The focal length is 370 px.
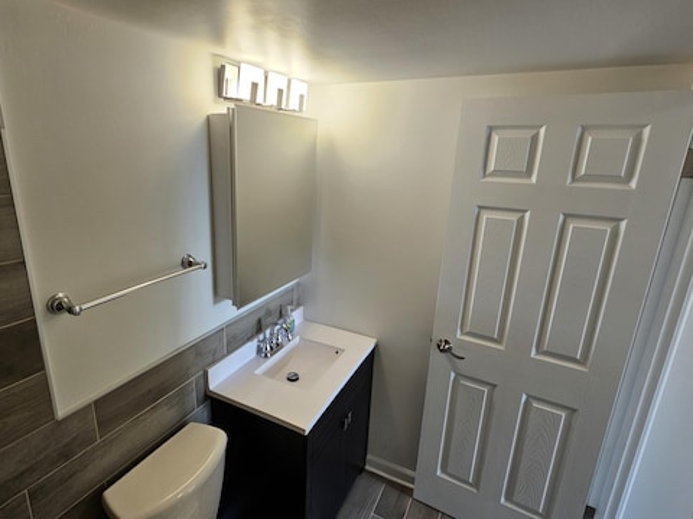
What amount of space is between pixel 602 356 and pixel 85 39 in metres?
2.04

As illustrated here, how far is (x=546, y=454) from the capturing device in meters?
1.72

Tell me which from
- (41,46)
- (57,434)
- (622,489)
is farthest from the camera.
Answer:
(622,489)

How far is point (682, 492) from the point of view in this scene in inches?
58.9

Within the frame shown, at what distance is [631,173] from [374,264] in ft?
3.54

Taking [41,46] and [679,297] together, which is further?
[679,297]

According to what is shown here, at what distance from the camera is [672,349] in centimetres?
158

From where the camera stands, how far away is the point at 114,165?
103 centimetres

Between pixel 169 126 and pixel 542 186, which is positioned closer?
pixel 169 126

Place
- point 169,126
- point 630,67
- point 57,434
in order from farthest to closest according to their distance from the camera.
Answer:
1. point 630,67
2. point 169,126
3. point 57,434

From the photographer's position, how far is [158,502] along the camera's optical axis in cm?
107

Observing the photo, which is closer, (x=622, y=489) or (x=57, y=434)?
(x=57, y=434)

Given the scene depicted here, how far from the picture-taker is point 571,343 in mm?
1569

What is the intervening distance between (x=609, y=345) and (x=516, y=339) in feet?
1.03

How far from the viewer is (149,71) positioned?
1.10 meters

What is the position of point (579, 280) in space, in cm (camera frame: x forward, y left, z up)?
(150, -88, -8)

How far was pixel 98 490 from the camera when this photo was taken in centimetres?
111

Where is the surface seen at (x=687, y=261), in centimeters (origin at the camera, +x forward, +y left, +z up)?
(151, -126, -1)

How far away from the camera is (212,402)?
1547mm

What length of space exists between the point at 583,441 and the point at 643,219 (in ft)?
3.06

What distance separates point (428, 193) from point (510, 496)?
149cm

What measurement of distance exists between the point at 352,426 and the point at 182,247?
127 cm

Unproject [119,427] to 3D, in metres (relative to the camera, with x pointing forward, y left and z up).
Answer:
(1.16, 0.76, -0.56)
